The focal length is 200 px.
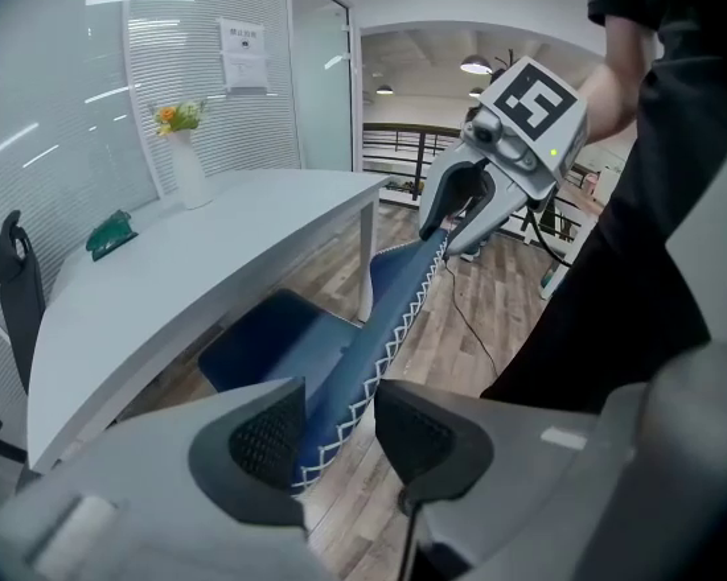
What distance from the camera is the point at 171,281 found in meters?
0.220

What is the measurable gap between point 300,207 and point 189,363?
3.578 ft

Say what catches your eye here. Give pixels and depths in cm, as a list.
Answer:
- white bench [204,250]: 28.3 cm

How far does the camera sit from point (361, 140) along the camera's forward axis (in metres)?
2.069

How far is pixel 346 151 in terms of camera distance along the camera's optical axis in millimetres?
2031

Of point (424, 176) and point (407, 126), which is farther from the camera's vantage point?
point (424, 176)

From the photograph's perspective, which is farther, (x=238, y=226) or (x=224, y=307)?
(x=238, y=226)

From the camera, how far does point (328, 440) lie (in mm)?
77

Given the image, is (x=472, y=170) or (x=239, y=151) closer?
(x=472, y=170)

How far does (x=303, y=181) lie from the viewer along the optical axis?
0.591 metres

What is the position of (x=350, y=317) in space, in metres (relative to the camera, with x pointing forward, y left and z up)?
(1.148, 0.072, -0.159)

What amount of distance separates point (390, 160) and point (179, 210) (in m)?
2.437

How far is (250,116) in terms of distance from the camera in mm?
890

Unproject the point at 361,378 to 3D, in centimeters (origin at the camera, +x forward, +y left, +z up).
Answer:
(9.6, 0.0, -4.5)

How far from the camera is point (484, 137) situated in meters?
0.142

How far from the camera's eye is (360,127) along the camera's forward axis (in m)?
1.946

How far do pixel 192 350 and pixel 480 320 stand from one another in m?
1.727

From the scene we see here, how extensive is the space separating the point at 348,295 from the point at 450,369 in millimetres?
729
